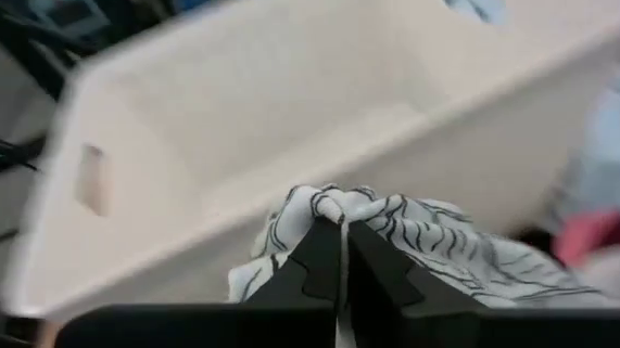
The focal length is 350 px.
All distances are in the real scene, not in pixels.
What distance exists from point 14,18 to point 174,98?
43.0 centimetres

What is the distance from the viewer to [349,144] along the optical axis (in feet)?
1.61

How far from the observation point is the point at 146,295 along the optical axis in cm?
18.2

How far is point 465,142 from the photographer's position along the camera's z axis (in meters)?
0.19

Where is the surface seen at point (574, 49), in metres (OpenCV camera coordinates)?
(0.132, -0.062, 0.174)

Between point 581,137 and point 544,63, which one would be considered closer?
point 544,63

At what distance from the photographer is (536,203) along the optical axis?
28.2cm

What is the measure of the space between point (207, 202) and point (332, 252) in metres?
0.42

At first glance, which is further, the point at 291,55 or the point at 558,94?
the point at 291,55

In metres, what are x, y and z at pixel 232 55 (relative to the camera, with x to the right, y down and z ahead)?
(-0.088, -0.134, 0.397)

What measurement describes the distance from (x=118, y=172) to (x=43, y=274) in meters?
0.14

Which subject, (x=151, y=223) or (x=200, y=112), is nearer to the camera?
(x=151, y=223)

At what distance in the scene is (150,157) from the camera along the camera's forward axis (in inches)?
15.33

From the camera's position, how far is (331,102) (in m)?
0.47

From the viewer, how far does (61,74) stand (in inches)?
25.21

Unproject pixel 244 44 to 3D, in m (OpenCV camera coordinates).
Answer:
(-0.074, -0.146, 0.394)

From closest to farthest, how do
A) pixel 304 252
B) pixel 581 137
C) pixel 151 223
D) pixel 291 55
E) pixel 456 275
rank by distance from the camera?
pixel 304 252
pixel 456 275
pixel 581 137
pixel 151 223
pixel 291 55

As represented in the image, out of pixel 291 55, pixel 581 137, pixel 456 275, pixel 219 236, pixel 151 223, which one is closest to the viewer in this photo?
pixel 456 275

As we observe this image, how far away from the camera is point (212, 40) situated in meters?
0.38

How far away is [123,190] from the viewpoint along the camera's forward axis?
318 mm

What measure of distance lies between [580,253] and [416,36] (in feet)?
0.93

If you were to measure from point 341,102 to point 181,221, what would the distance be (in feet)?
0.83

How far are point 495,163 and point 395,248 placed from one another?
16.5cm
